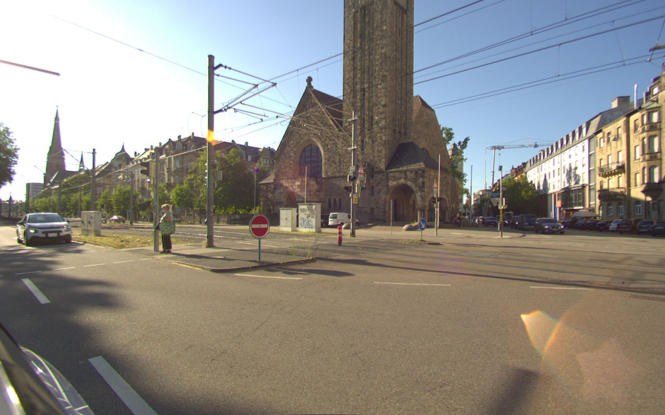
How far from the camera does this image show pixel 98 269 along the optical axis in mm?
8849

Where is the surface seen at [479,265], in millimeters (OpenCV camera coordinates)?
(4034, 1525, 9166)

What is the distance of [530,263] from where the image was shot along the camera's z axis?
9891 millimetres

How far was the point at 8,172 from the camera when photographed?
71532mm

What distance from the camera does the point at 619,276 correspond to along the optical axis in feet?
25.1

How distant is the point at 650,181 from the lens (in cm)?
4166

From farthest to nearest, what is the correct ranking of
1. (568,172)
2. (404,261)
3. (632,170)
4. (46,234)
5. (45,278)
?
(568,172), (632,170), (46,234), (404,261), (45,278)

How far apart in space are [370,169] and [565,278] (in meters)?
37.6

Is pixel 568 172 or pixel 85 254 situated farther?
pixel 568 172

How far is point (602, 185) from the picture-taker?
57.0 meters

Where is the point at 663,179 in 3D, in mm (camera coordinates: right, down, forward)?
(39460, -3078, 40622)

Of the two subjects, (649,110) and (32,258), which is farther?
(649,110)

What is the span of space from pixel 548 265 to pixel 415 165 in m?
32.1

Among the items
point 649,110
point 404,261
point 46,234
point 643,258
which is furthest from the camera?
point 649,110

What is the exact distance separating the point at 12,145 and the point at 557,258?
100m

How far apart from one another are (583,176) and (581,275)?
71130 millimetres

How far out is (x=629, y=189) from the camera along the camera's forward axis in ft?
157

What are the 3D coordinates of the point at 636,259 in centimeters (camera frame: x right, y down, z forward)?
(987, 165, 1102)

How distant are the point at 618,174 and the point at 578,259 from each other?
173 feet

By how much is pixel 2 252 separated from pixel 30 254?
2088mm

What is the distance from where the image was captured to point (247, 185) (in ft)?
185

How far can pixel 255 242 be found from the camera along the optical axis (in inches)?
692
